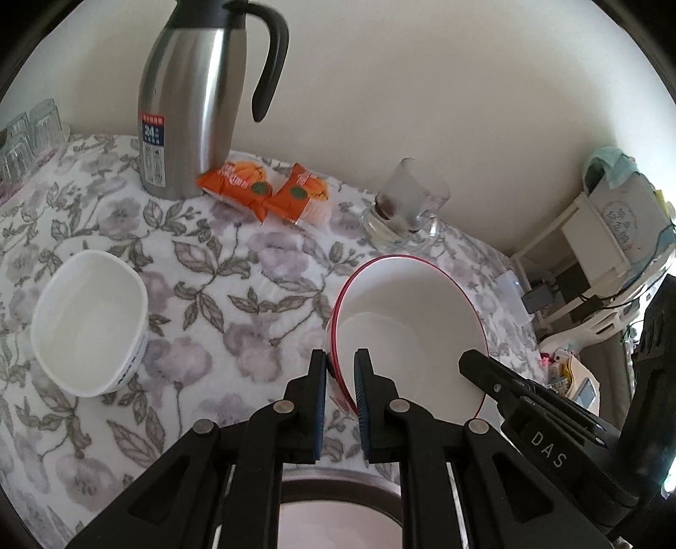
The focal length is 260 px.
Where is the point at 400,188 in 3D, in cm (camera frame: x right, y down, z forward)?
(7.9, -12.6, 29.9)

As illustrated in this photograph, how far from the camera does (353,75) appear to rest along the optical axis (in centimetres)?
28.0

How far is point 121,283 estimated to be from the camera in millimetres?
158

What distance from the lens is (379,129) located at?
0.357 metres

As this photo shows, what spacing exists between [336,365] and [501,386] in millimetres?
98

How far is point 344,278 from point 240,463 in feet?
0.862

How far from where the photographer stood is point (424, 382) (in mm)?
178

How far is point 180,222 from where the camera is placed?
0.256 meters

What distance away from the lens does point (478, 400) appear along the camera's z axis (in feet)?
0.437

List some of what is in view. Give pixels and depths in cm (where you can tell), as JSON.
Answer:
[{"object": "dark-rimmed dish", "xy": [338, 520]}, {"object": "glass mug", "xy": [405, 203]}, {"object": "plain white bowl", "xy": [88, 325]}, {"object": "steel thermos jug", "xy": [190, 106], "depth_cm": 18.1}]

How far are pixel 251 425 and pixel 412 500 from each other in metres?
0.050

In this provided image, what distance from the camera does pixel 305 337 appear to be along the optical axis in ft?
0.834

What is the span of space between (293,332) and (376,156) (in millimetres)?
330

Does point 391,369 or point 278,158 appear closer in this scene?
point 391,369

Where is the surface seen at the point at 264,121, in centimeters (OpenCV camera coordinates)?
(-11.4, -26.7, 33.5)

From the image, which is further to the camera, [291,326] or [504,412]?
[291,326]

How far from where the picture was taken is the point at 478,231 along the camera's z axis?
537mm

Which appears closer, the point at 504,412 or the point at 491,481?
the point at 491,481
